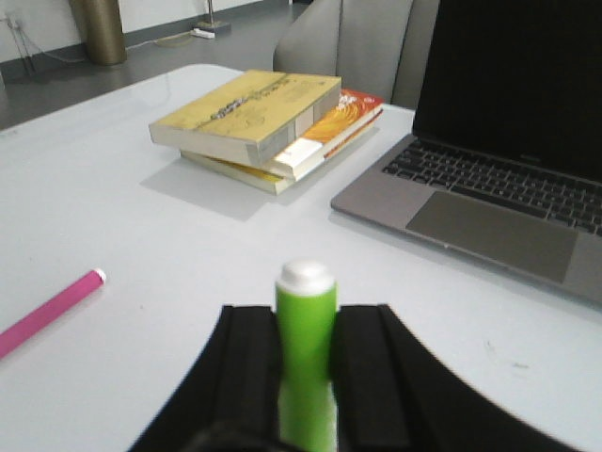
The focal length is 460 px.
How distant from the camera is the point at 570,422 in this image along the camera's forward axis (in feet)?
0.954

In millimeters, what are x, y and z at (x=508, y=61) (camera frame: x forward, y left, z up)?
(520, -234, 170)

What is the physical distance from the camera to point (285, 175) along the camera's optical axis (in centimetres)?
49.8

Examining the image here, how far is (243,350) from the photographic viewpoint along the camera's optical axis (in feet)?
0.313

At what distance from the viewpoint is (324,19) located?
95.5cm

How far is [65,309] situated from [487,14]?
0.511 metres

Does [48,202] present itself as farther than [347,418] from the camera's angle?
Yes

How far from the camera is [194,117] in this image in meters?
0.525

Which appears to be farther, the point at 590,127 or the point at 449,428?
the point at 590,127

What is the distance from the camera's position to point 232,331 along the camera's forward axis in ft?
0.335

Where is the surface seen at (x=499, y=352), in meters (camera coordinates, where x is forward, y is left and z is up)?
(0.334, -0.144, -0.098)

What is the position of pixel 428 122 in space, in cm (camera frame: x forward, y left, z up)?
(59.4, -16.7, 11.8)

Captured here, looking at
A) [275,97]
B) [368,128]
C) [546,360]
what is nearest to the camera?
[546,360]

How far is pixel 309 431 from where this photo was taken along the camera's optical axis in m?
0.117

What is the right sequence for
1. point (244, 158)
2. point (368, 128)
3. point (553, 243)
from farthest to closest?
1. point (368, 128)
2. point (244, 158)
3. point (553, 243)

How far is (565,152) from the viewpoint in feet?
1.706

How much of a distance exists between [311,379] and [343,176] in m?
0.434

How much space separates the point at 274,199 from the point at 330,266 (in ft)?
0.401

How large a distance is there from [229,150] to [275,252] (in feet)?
0.418

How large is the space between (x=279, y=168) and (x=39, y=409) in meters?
0.300

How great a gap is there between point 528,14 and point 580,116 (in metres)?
0.122

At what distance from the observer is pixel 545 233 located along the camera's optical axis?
1.419 ft

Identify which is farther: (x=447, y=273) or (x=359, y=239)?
(x=359, y=239)
